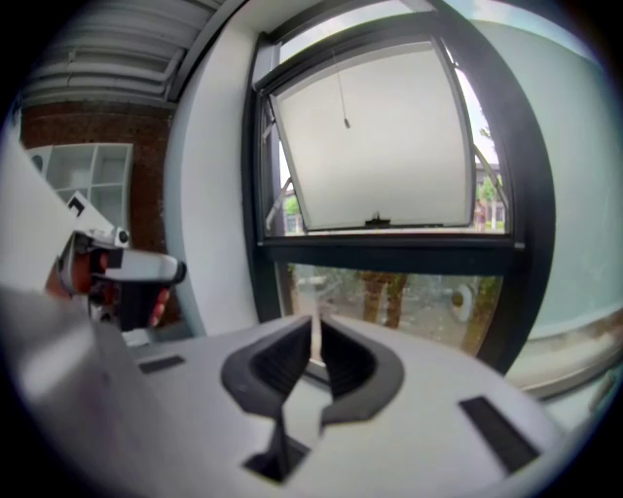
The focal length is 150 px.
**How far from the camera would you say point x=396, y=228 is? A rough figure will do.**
About 59 centimetres

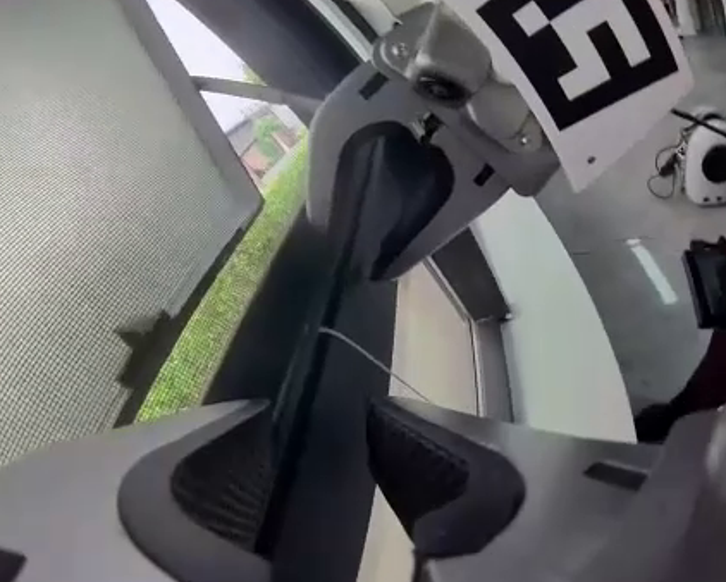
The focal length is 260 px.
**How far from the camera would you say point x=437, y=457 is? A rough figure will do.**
About 6 centimetres

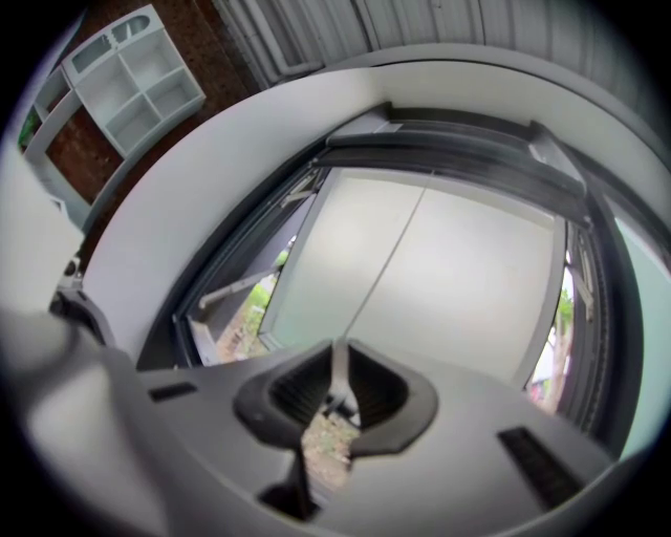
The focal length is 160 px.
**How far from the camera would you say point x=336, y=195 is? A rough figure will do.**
About 59 centimetres

